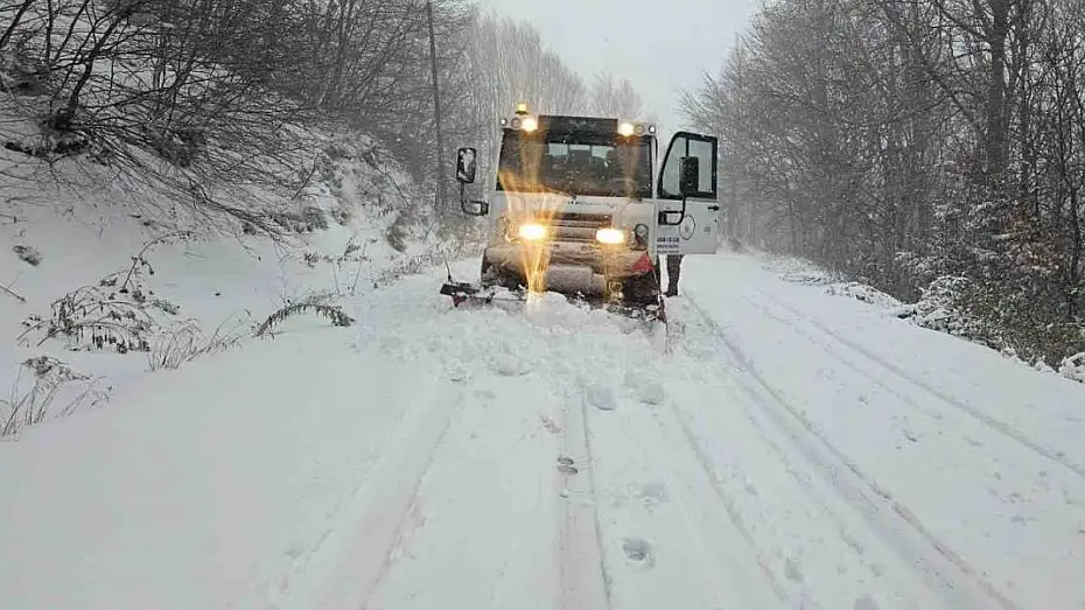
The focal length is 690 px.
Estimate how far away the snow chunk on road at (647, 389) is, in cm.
516.8
